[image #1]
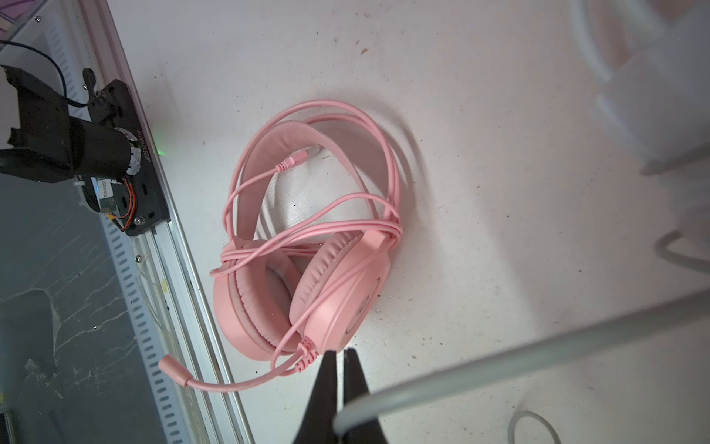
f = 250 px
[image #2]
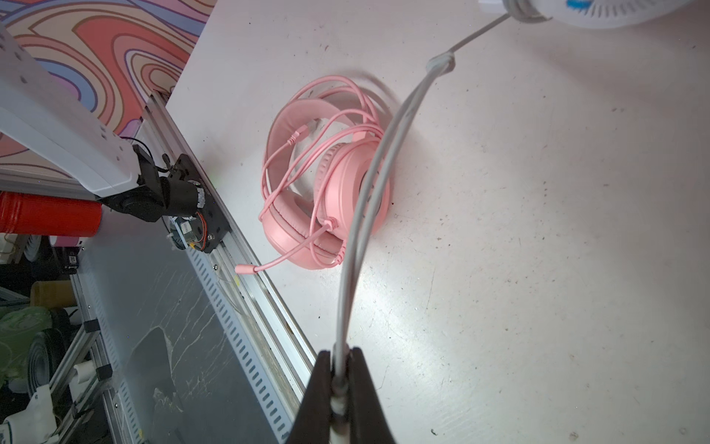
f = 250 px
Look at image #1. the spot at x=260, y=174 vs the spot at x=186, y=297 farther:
the spot at x=186, y=297
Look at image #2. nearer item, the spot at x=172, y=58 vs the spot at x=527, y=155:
the spot at x=527, y=155
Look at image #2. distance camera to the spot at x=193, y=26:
55.1cm
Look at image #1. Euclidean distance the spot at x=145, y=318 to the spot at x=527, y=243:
46.9cm
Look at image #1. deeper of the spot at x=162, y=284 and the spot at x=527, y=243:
the spot at x=162, y=284
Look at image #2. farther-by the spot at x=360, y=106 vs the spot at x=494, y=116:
7.3cm
